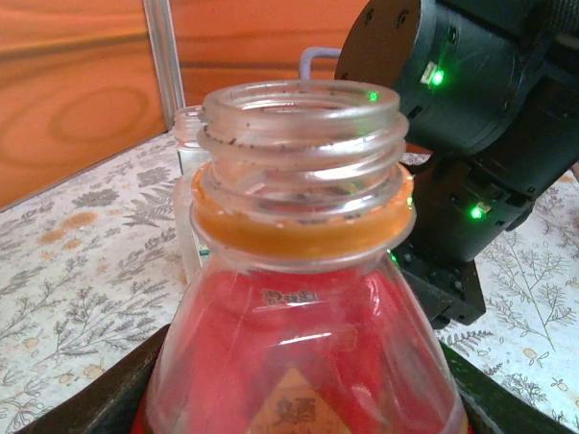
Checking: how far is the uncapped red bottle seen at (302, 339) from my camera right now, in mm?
Close to 76 millimeters.
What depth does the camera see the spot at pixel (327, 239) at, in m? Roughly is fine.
Approximately 0.08 meters.
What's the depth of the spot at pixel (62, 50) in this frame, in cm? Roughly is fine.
Estimated at 58 centimeters.
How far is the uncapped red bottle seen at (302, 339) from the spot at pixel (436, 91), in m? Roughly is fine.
approx 0.11 meters
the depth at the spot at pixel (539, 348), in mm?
It's roughly 276 millimeters from the lens.
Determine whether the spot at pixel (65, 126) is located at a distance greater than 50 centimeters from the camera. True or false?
true
